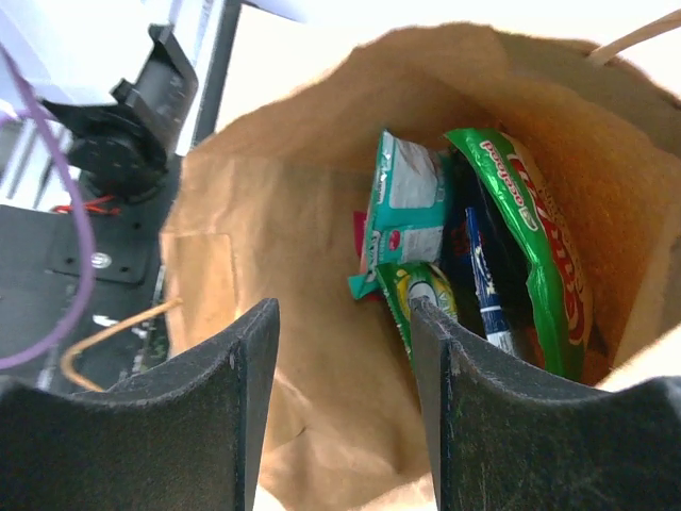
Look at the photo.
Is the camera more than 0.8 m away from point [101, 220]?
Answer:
no
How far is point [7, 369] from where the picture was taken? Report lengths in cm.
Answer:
It's 29.7 cm away.
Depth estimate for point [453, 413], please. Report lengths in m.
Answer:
About 0.092 m from the camera.
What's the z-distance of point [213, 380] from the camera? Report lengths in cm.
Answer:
I'd say 7.9 cm.
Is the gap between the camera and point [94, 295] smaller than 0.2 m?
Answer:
no
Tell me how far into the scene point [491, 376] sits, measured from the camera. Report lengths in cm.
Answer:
Roughly 7.9 cm from the viewpoint.
